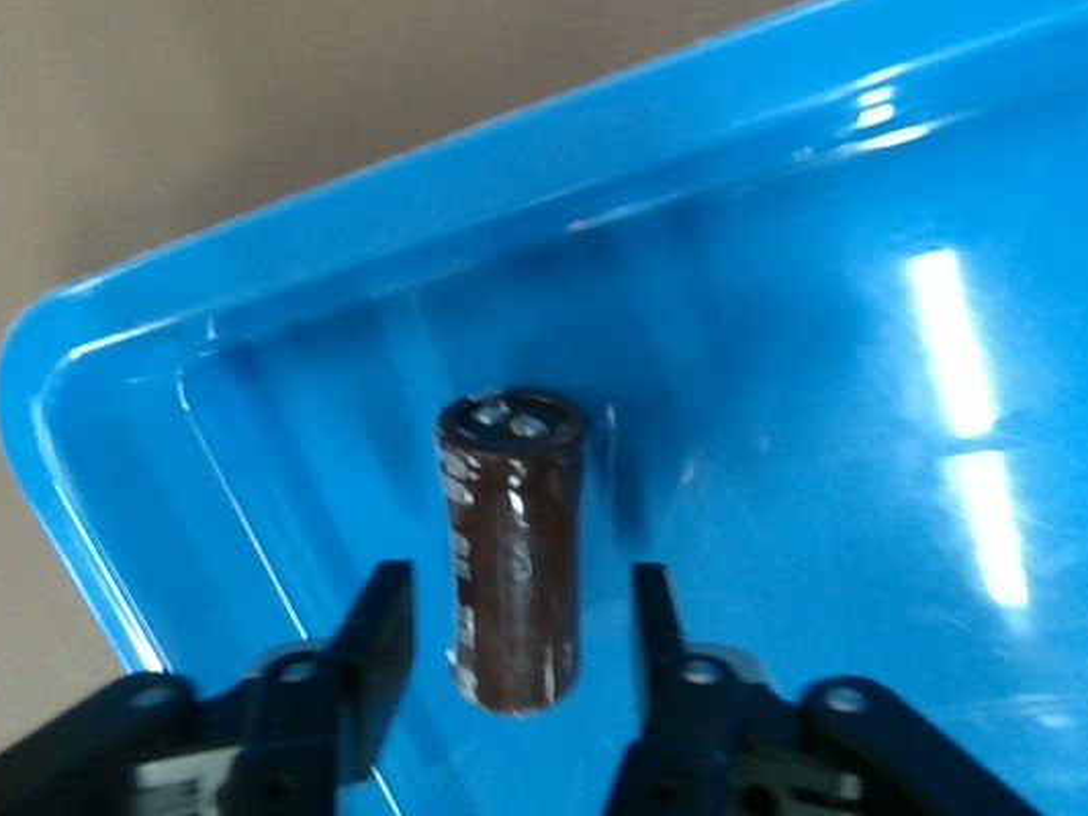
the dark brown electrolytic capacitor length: 68 millimetres
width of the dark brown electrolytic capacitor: 25 millimetres
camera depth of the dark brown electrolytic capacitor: 150 millimetres
